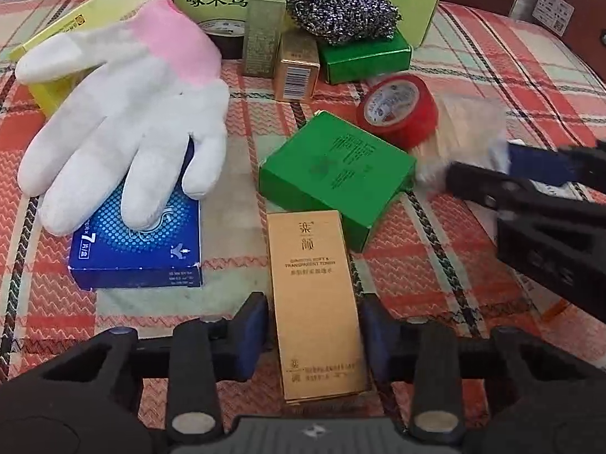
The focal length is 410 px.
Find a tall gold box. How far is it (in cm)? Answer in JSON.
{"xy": [314, 299], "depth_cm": 13.9}
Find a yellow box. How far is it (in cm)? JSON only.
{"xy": [98, 10], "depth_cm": 19.5}
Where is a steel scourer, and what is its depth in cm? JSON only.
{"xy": [342, 7], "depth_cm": 24.6}
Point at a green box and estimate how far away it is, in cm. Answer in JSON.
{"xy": [337, 173], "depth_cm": 19.4}
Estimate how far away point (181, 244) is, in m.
0.16
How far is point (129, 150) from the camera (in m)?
0.17
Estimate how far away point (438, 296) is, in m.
0.18
